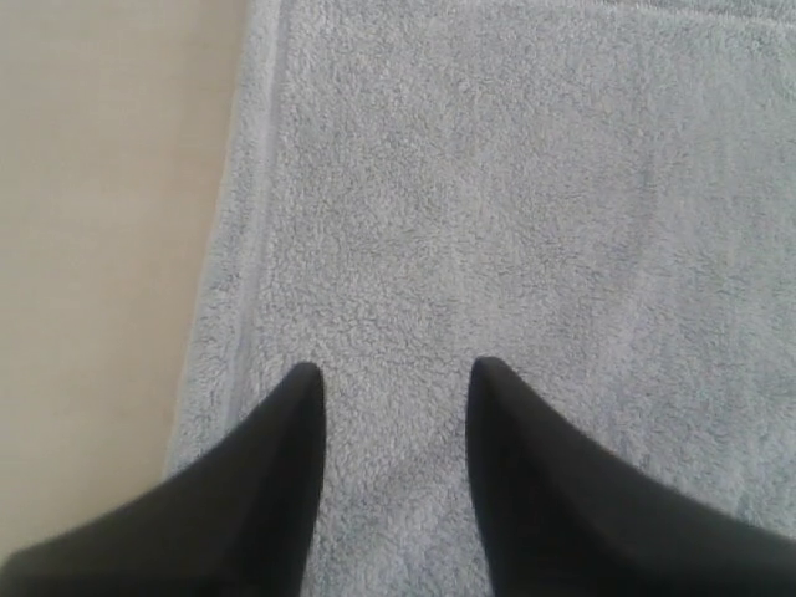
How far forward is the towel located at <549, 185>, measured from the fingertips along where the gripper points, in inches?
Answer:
Approx. 6.0in.
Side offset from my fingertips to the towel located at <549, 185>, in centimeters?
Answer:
That's 6.3cm to the right.
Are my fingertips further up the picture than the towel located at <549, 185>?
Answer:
No.
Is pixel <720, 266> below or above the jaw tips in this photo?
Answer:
In the photo, pixel <720, 266> is above the jaw tips.
